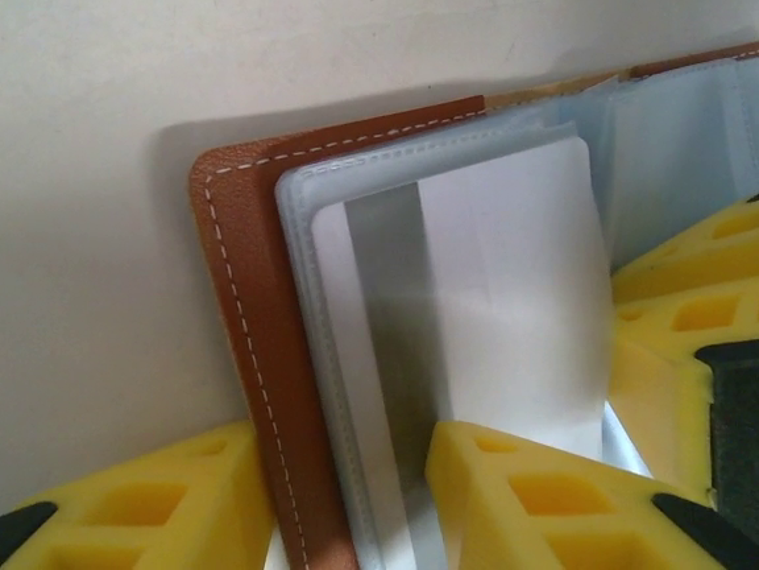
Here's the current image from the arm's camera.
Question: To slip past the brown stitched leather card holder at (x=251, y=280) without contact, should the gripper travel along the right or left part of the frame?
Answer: right

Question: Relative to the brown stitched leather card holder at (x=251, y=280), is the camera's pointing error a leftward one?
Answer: no

